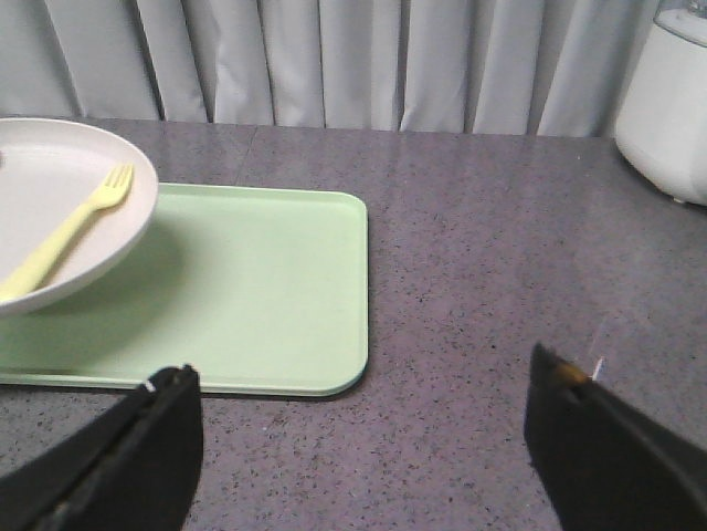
Sideways, where's the fork compared to the fingertips? (in cm)
20.0 centimetres to the left

fingertips to the fork, forward component along the tool axis only? (in cm)
33.7 centimetres

